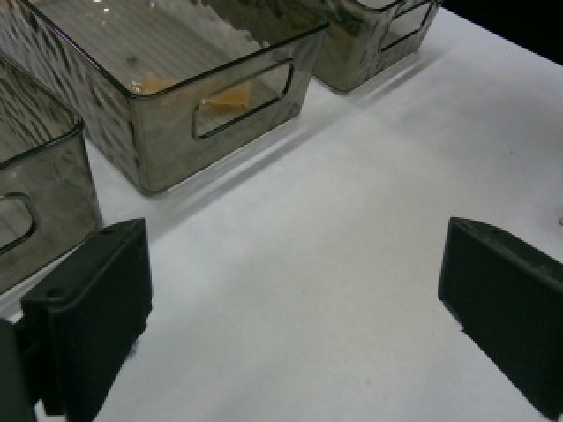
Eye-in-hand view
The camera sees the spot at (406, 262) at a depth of 24.3 cm.
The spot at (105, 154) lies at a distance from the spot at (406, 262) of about 20.4 cm.
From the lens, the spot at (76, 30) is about 32.0 cm away.
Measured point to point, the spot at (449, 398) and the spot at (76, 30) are 38.3 cm apart.
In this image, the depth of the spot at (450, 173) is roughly 30.3 cm.
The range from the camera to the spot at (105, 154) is 24.1 cm.
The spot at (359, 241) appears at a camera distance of 24.6 cm.
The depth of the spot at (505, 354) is 8.1 cm.
